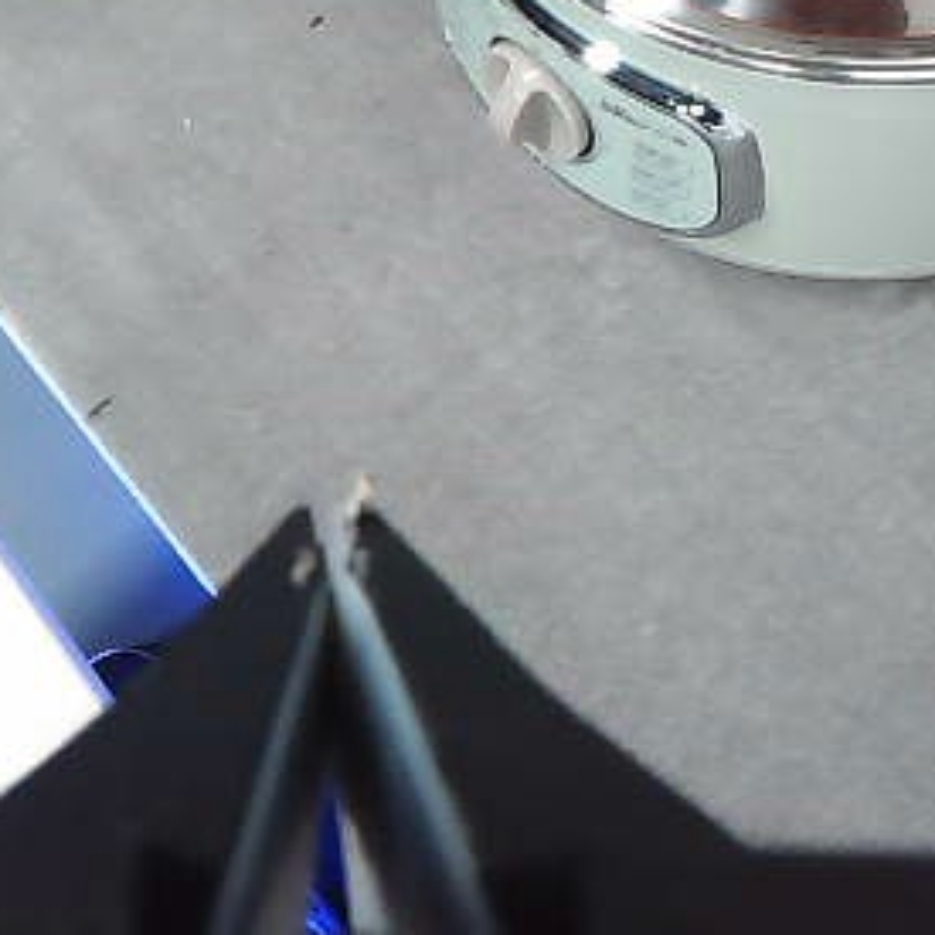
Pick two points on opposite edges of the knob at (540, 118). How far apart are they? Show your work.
Physical size ~ 3.8 cm
Opposite edges: (484, 62), (580, 158)
Size in the image = sqrt((580 - 484)**2 + (158 - 62)**2) = 136 px
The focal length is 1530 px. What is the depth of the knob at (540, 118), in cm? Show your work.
Distance = focal length * physical size / size in the image = 1530 * 3.8 / 136 = 42.8 cm
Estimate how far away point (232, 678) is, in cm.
9.6
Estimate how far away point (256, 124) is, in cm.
54.0
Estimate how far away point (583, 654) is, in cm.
44.4
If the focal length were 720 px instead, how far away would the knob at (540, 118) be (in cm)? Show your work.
Distance = focal length * physical size / size in the image = 720 * 3.8 / 136 = 20.1 cm
